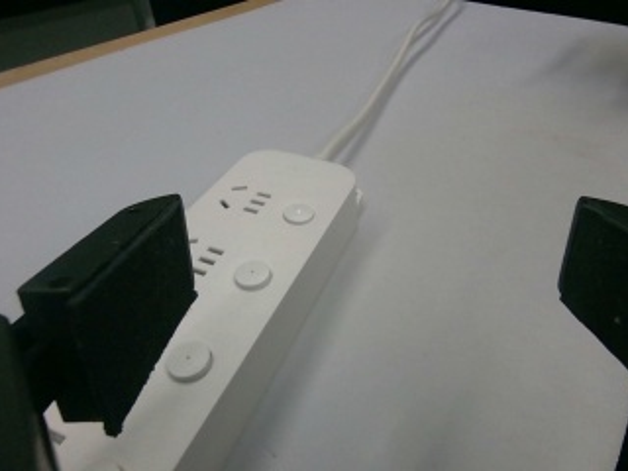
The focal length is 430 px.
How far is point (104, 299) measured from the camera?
0.07 metres

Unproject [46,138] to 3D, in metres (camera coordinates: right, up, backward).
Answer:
(-0.199, 0.072, -0.328)

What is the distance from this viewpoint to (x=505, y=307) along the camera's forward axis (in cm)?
18.9

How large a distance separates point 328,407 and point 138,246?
0.11 m

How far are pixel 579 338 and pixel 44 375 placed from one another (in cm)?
19.0

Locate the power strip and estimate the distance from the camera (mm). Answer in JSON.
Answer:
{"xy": [254, 285], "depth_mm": 166}

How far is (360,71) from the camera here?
1.323 feet

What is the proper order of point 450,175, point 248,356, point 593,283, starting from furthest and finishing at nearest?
point 450,175 > point 248,356 > point 593,283

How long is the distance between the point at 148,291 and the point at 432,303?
0.14 meters

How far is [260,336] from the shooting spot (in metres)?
0.15

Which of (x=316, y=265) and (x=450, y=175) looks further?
(x=450, y=175)

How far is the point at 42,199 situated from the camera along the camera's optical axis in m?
0.27

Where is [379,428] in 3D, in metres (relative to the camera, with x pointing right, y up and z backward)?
(0.024, -0.070, -0.152)

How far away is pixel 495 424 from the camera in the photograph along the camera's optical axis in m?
0.15

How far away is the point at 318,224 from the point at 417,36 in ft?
1.26

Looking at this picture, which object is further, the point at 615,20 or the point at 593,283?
the point at 615,20

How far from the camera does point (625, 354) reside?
0.07 meters

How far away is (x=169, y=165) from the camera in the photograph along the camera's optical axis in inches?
11.55
